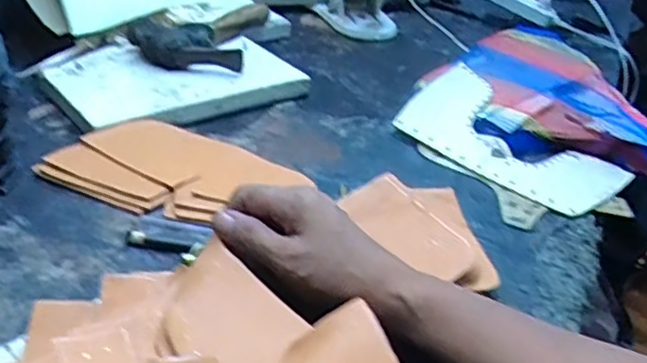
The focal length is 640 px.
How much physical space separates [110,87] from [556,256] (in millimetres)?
404

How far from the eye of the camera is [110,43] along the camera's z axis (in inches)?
25.57

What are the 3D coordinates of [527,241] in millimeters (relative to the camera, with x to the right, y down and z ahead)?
(157, 46, 493)

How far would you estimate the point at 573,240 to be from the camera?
1.632ft

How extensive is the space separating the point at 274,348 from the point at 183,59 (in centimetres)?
36.6

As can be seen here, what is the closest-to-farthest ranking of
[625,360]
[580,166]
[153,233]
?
[625,360] → [153,233] → [580,166]

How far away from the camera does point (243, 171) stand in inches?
19.90

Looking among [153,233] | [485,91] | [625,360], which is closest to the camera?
[625,360]

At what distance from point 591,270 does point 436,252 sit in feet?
0.415

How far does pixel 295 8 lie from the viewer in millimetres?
870

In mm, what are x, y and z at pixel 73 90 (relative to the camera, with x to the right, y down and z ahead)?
(-220, -80, 563)

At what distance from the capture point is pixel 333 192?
523mm

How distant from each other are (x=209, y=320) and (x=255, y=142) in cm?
25.1

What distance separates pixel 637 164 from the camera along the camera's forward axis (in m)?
0.635

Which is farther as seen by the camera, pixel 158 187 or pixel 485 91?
pixel 485 91

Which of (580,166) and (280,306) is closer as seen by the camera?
(280,306)

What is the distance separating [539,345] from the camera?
0.340 m

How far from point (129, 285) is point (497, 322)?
0.699ft

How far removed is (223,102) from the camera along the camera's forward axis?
0.602m

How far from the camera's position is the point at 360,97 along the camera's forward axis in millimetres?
670

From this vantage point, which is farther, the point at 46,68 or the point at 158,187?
the point at 46,68

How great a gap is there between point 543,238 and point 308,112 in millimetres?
254

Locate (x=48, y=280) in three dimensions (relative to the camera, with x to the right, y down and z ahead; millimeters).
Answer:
(-172, 62, 400)
